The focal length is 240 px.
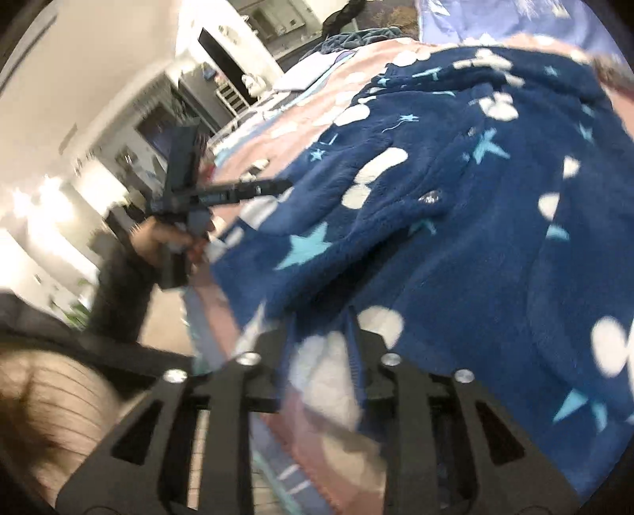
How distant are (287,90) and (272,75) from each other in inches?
93.83

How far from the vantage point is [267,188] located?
0.258 metres

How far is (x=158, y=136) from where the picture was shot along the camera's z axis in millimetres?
3668

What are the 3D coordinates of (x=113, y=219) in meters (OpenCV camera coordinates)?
(-3.122, -0.483, 2.734)

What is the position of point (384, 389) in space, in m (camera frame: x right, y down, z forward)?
(0.022, 0.044, 0.067)

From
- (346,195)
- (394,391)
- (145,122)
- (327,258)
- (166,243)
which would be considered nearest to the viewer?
(394,391)

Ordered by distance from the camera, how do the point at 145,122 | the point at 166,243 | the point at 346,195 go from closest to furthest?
the point at 346,195
the point at 166,243
the point at 145,122

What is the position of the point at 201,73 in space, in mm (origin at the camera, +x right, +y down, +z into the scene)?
(-2009, -3083, 3033)

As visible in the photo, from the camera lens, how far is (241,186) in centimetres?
24.5

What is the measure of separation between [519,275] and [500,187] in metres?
0.071

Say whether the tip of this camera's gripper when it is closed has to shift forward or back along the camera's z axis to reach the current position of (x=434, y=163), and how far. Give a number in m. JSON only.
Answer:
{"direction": "forward", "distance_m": 0.042}

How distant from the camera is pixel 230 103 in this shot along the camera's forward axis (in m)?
3.370

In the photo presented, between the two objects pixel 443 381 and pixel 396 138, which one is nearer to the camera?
pixel 443 381

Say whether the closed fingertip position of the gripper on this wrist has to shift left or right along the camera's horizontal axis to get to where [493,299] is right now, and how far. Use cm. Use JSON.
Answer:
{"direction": "right", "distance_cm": 8.8}

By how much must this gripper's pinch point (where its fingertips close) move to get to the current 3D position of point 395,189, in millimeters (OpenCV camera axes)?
(60, -84, 51)

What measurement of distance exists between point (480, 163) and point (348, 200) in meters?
0.118

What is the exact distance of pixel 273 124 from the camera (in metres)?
0.641

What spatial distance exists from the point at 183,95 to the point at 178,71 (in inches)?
20.67

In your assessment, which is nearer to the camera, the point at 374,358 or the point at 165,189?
the point at 374,358

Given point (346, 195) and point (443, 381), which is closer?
point (443, 381)

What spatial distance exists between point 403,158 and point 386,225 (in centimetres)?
9.0

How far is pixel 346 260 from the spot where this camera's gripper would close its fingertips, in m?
0.040

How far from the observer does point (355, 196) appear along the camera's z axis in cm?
20.7

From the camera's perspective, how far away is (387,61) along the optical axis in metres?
0.607

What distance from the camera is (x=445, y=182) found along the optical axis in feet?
0.523

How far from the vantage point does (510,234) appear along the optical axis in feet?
0.359
